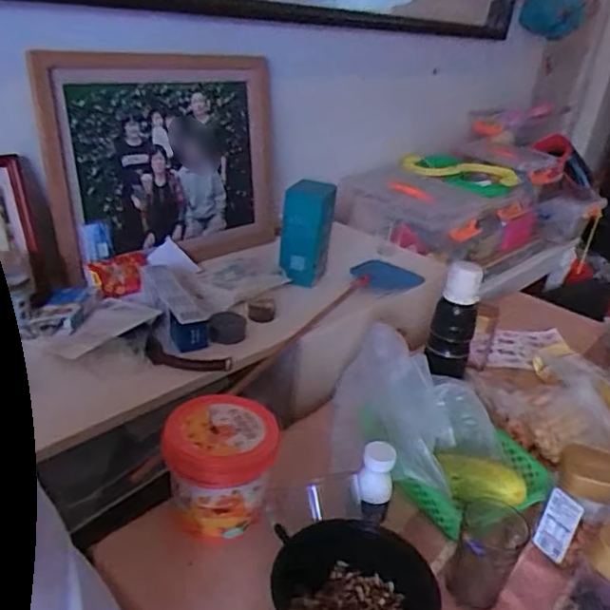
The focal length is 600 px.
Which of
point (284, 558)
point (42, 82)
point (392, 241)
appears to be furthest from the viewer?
point (392, 241)

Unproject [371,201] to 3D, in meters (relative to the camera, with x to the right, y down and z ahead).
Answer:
(0.161, -0.252, 1.456)

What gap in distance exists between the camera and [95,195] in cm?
101.4

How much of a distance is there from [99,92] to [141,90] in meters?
0.08

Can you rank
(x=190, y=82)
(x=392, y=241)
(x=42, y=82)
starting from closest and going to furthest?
(x=42, y=82), (x=190, y=82), (x=392, y=241)

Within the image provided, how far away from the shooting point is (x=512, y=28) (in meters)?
1.80

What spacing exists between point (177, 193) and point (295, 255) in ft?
0.84

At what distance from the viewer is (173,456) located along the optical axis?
66.8cm

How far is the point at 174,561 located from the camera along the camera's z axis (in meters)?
0.68

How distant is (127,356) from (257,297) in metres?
0.27

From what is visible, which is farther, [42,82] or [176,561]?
[42,82]

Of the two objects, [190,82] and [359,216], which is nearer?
[190,82]

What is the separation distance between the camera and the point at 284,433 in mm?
904

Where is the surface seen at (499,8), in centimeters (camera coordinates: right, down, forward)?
(56.2, -85.8, 172.3)

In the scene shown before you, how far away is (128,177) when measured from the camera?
1049mm

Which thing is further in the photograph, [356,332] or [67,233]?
[356,332]

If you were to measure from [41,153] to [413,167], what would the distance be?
0.98 m

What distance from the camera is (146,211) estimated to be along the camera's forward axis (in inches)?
42.86

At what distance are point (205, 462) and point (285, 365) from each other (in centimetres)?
44.6

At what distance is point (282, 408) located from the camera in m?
1.11

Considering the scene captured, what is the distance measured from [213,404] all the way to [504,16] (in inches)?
61.31

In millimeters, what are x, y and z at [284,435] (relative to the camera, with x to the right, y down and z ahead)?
(-31, 198, 902)

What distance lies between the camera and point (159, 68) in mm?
1010
